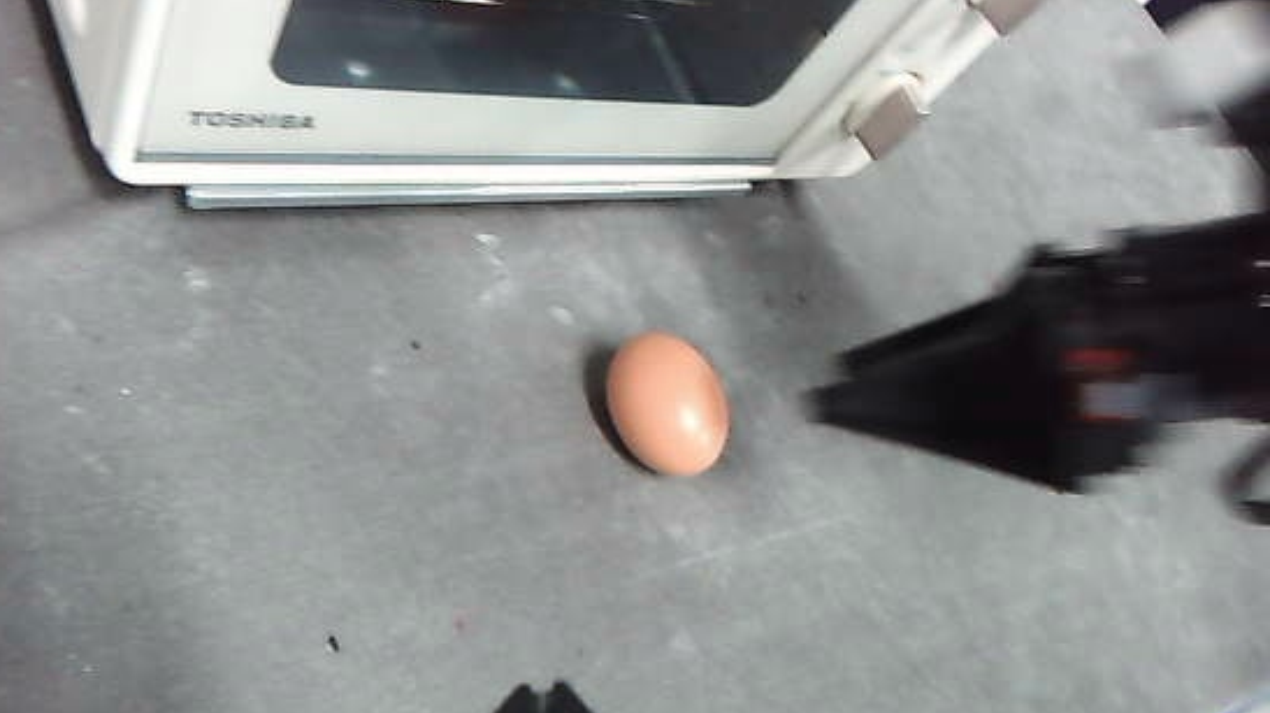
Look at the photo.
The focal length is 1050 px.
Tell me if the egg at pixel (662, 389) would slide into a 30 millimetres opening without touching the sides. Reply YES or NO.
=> NO.
